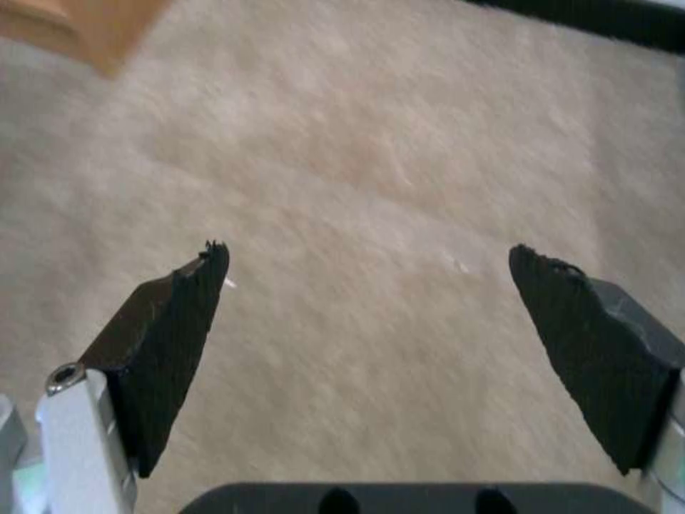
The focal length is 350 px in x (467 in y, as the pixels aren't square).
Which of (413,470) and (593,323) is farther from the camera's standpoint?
(413,470)

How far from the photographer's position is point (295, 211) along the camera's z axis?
1.378 ft

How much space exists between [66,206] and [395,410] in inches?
16.51

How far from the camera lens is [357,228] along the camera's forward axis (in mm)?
413

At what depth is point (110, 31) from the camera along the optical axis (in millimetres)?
488

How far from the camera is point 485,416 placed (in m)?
0.335

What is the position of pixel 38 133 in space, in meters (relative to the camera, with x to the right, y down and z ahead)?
(-0.401, -0.125, 0.456)

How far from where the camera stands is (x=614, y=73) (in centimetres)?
53.8

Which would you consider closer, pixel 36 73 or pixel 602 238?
pixel 602 238

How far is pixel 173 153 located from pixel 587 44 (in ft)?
2.130

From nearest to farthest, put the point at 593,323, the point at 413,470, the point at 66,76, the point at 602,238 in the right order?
the point at 593,323 → the point at 413,470 → the point at 602,238 → the point at 66,76

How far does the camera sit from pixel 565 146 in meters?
0.474

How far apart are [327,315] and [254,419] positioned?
105 mm

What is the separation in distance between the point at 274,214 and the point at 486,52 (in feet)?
1.289

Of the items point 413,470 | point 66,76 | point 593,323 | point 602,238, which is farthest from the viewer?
point 66,76

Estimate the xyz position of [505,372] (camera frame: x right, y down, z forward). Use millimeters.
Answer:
(165, 86, 352)

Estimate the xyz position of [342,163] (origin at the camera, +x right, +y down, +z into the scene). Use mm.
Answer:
(0, -93, 450)

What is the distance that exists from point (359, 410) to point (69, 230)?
0.365m

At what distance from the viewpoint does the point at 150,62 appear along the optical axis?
516mm

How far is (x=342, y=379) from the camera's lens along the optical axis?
1.129 feet

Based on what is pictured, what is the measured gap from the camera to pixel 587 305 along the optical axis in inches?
3.51

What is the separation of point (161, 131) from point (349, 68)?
274 mm

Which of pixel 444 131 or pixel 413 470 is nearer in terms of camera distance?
pixel 413 470
